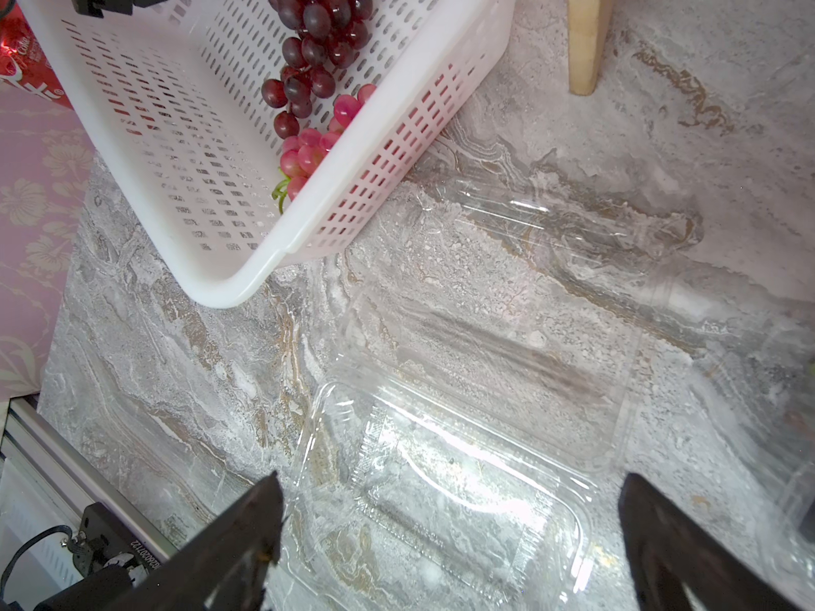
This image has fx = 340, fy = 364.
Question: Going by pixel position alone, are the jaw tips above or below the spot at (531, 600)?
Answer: above

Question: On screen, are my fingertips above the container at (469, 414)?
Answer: no

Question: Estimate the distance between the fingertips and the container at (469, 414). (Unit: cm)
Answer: 14.7

